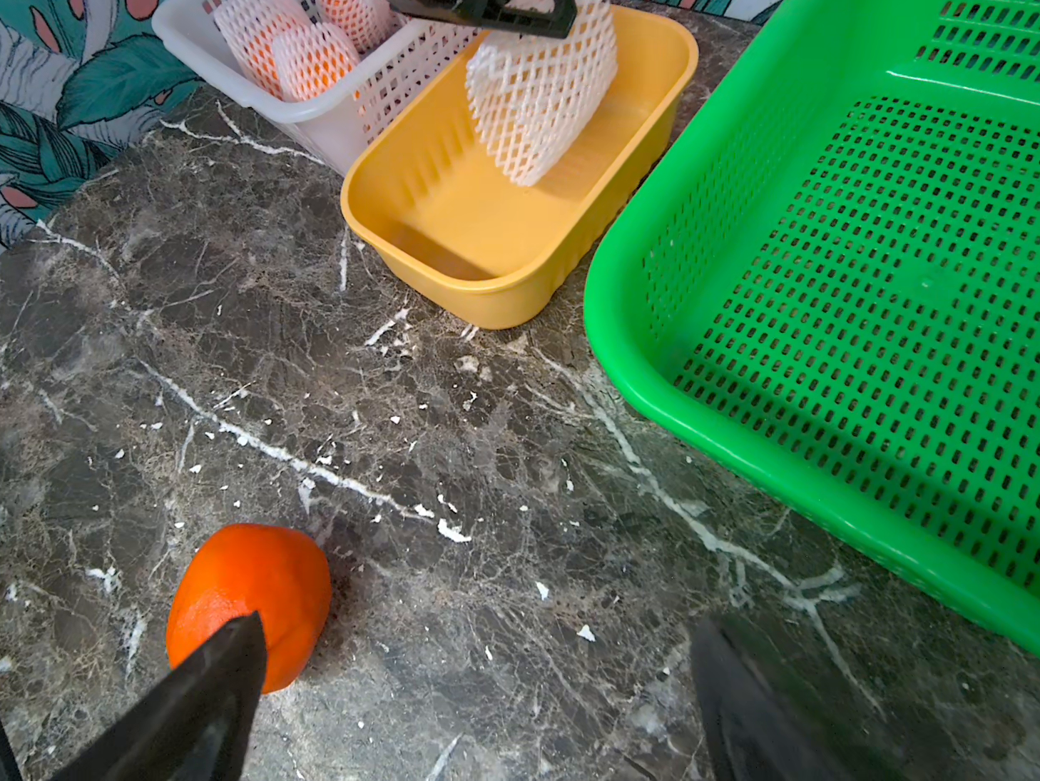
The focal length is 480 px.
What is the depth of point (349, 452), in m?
0.314
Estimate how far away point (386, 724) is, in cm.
24.3
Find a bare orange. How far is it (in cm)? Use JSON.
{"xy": [253, 592], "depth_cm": 22.0}
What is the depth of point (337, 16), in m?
0.455
